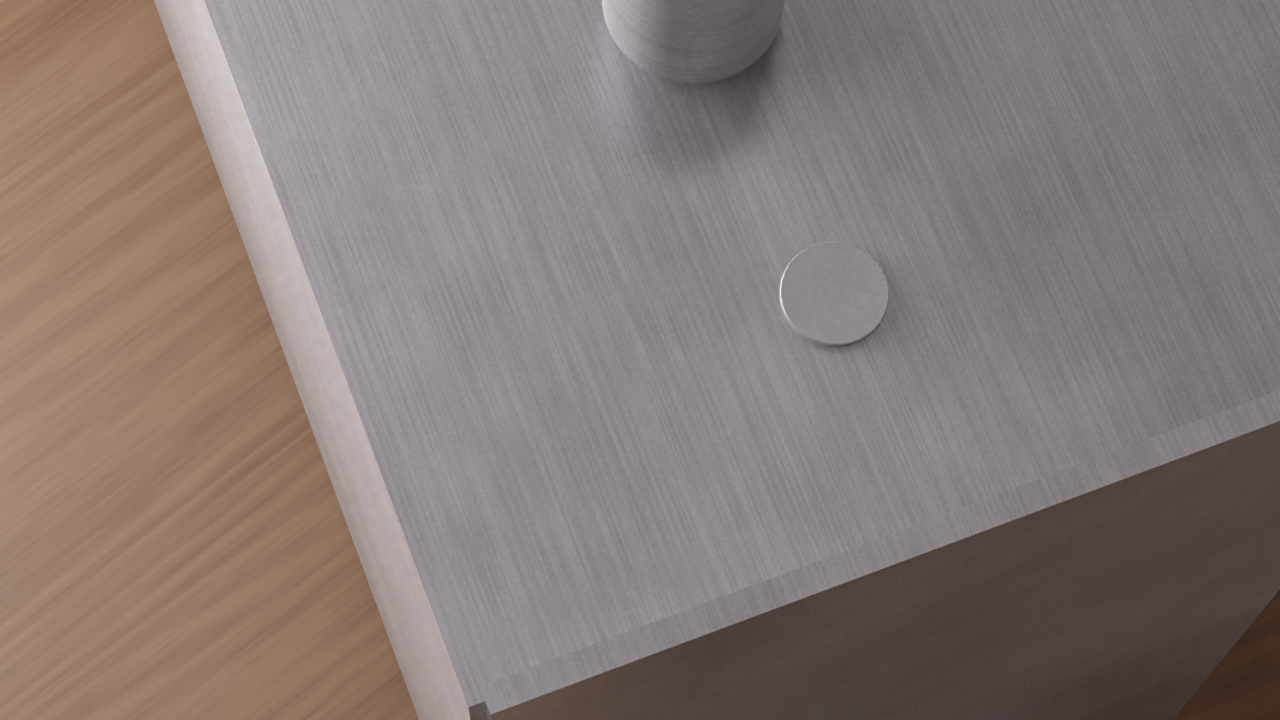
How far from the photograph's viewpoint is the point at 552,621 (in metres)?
0.637

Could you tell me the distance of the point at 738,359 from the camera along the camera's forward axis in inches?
25.78

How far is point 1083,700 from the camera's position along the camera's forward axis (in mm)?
898

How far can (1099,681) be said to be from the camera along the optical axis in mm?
877

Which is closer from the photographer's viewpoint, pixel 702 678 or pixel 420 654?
pixel 702 678

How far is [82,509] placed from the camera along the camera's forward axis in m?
1.019

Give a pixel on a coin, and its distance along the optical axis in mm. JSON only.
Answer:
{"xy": [834, 294], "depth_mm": 657}

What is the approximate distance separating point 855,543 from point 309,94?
0.146 metres

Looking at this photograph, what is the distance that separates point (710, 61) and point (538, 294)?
0.194ft

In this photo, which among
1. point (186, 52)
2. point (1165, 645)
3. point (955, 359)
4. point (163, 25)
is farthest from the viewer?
point (163, 25)

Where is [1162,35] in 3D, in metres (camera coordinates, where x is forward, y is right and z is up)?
(0.679, 0.109, 0.068)

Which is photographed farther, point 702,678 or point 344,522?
point 344,522

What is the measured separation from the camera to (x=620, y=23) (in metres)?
0.663

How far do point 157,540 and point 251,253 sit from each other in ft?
0.316

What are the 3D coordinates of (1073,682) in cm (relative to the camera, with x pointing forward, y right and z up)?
(86.2, 11.5, -8.5)

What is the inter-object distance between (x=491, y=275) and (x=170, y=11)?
30.8cm

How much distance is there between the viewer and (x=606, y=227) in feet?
2.176

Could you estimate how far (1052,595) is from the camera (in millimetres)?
735
